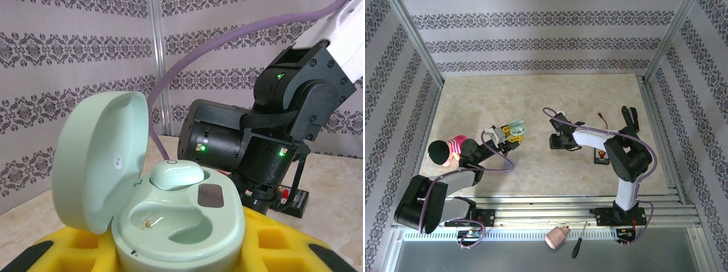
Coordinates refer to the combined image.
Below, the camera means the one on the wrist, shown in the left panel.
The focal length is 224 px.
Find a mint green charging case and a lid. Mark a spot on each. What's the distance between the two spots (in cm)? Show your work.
Mint green charging case: at (187, 226), depth ≈ 6.6 cm
Lid: at (102, 159), depth ≈ 7.1 cm
Offset across the image ≈ 3.3 cm
Depth offset = 7.1 - 6.6 = 0.5 cm
Straight-line distance = √(offset across the image² + depth offset²) = √(3.3² + 0.5²) = 3.3 cm
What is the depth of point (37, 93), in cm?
53.0
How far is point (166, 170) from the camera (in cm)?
8.4
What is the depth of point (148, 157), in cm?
71.7
